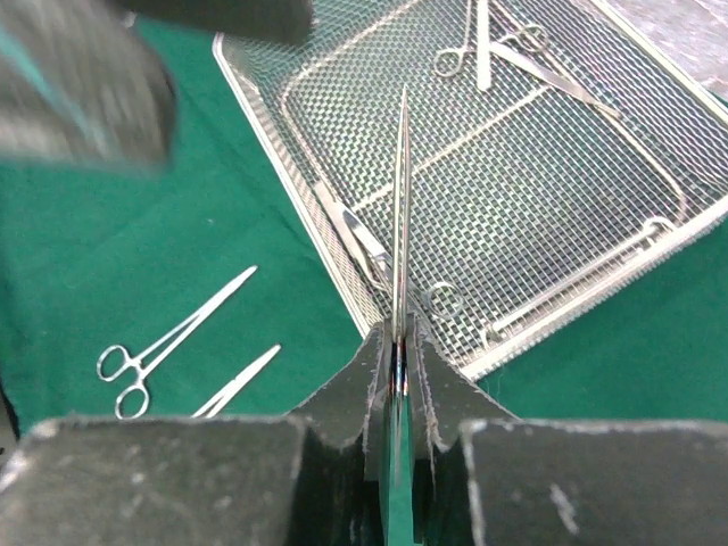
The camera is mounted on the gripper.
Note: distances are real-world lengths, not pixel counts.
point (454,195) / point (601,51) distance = 148 mm
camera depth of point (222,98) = 490 mm
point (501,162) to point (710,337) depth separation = 80 mm
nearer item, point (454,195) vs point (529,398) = Point (529,398)
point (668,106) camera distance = 308 mm
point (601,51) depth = 343 mm
